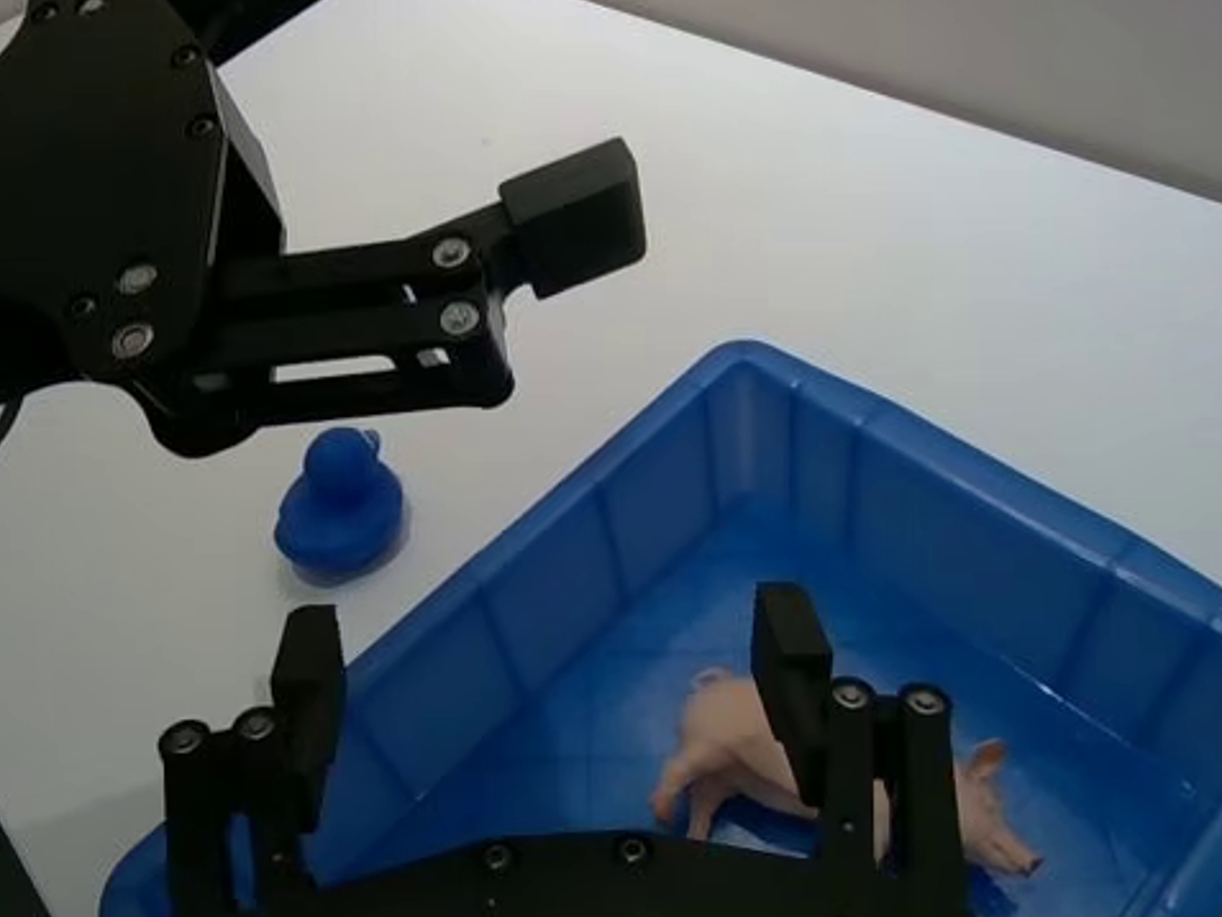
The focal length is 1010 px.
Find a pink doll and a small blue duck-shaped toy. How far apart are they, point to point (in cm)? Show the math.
Pink doll: pixel (726, 736), depth ≈ 28.2 cm
Small blue duck-shaped toy: pixel (336, 505), depth ≈ 36.9 cm
Difference across the image ≈ 13.5 cm
Depth difference = 36.9 − 28.2 = 8.7 cm
Distance = √(difference across the image² + depth difference²) = √(13.5² + 8.7²) = 16.1 cm
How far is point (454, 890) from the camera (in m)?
0.108
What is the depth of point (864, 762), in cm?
14.0
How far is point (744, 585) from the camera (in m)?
0.339
